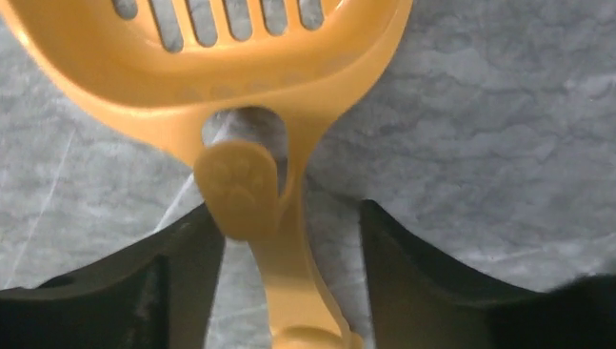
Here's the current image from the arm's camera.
Q1. The orange scoop near (187, 33) — depth? Answer in a sentence.
A1. The depth of the orange scoop near (187, 33) is 12.5 centimeters.

Q2. What is the distance between the camera and pixel (1, 120)? Answer in a sentence.
A2. The distance from the camera to pixel (1, 120) is 14.1 centimeters.

Q3. Give me the depth of pixel (271, 255). Answer in a sentence.
A3. Pixel (271, 255) is at a depth of 13.6 centimeters.

